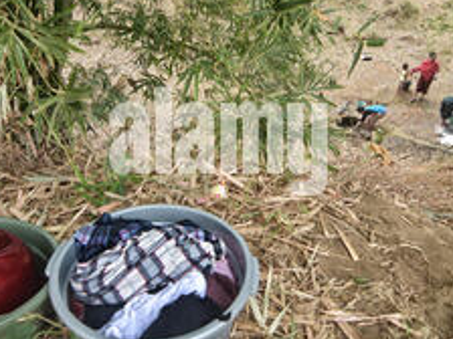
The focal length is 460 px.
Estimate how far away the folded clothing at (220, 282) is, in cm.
151.4
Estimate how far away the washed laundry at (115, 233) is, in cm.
157.5
